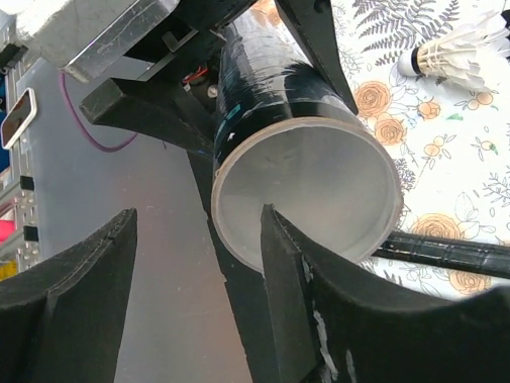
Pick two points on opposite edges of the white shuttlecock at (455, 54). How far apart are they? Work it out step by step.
Actual size ≈ 5.2 cm
Edges: (446, 34), (472, 90)
Size in pixels = sqrt((472 - 446)^2 + (90 - 34)^2) = 62 px
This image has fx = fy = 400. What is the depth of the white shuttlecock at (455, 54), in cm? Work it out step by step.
Depth = focal length * actual size / size in pixels = 400 * 5.2 / 62 = 33.5 cm
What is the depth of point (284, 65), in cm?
20.8
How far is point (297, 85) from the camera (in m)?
0.17
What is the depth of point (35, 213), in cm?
77.6
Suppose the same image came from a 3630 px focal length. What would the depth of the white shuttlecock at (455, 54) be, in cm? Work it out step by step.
Depth = focal length * actual size / size in pixels = 3630 * 5.2 / 62 = 304.5 cm
